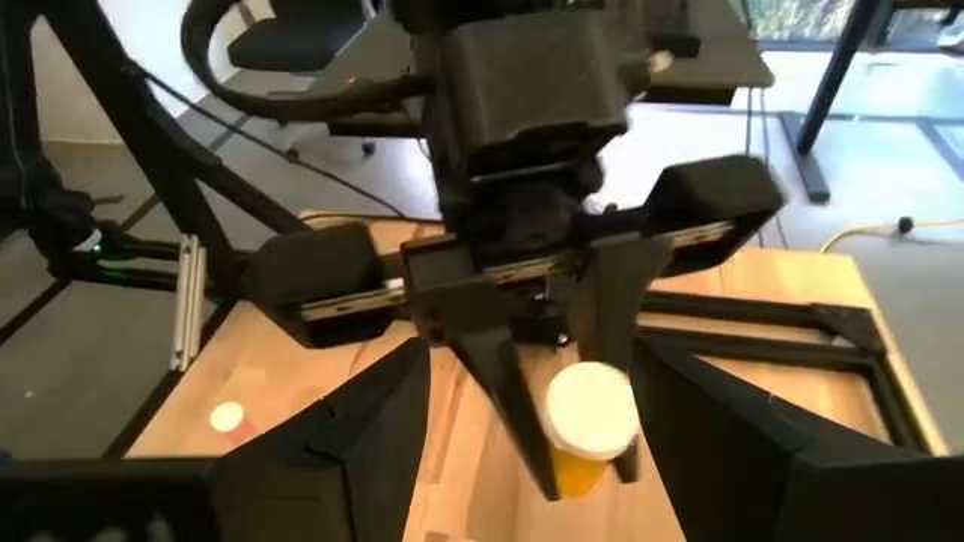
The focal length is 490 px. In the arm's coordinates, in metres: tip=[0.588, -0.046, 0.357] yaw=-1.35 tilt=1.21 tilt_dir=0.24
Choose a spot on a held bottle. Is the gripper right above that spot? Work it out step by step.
Held bottle: pixel (588, 429)
Spot straight below the gripper: (534, 439)
Offset right in the picture: about 0.014 m
Offset up in the picture: about 0.000 m
Picture right, in the arm's axes = (cos(yaw), sin(yaw)) = (cos(-1.35), sin(-1.35)) = (0.219, -0.976)
Picture up, in the arm's axes = (-sin(yaw), cos(yaw)) = (0.976, 0.219)
Move = offset right * picture right + offset up * picture up = 0.014 * (0.219, -0.976) + 0.000 * (0.976, 0.219) = (0.003, -0.014) m
Target = tip + move = (0.588, -0.046) + (0.003, -0.014) = (0.591, -0.060) m
Distance to move = sqrt(0.003^2 + (-0.014)^2) = 0.014 m
Lined up (within 0.02 m)? 0.014 < 0.02, so yes
